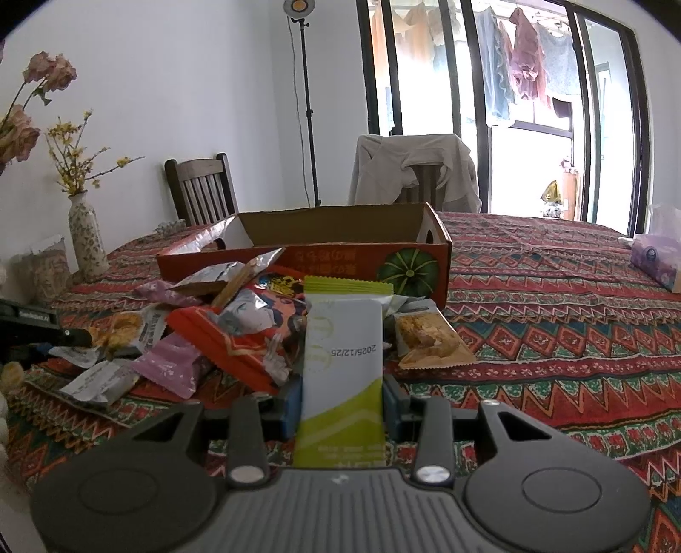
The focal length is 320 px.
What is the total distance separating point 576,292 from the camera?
315 mm

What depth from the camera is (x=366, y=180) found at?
1.231 metres

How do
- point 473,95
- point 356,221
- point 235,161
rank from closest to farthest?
point 356,221
point 235,161
point 473,95

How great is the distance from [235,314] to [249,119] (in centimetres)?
164.9

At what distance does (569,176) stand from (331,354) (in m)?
4.225

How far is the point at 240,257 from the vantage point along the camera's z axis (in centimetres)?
30.4

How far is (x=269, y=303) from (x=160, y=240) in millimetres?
704

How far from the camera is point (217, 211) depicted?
116.8 cm

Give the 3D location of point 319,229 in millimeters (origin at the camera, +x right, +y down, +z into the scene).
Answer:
(-37, -129, 508)

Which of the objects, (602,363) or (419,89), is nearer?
(602,363)

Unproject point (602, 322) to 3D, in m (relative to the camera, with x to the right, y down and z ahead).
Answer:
(0.277, 0.016, 0.251)

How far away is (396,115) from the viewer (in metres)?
1.772

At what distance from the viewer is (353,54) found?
1.563 m

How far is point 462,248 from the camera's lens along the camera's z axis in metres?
0.473

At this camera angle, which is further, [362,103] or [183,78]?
[362,103]

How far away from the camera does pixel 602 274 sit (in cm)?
35.8

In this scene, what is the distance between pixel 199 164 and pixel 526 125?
348.8 cm

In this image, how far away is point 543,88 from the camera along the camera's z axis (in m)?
2.019

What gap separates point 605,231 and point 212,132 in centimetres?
146.4

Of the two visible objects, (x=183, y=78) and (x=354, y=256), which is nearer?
(x=354, y=256)

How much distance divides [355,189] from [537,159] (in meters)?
3.009

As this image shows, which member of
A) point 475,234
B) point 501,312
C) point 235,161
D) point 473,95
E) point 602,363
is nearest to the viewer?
point 602,363

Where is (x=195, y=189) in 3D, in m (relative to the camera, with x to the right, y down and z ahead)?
(-0.535, -0.431, 1.014)
